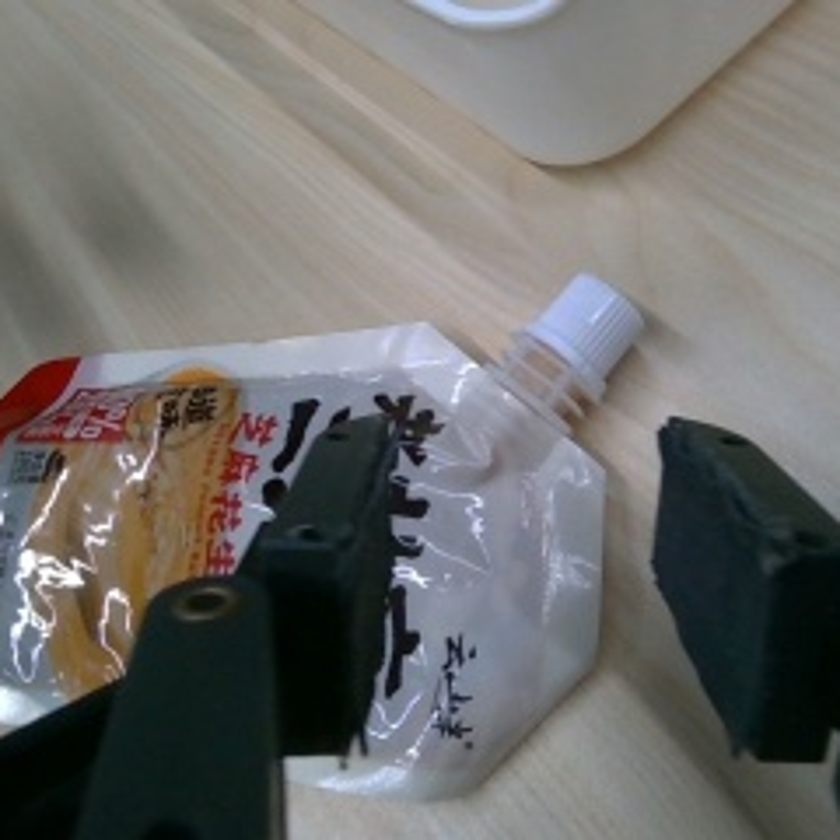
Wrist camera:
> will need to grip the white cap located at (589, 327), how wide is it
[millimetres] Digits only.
16
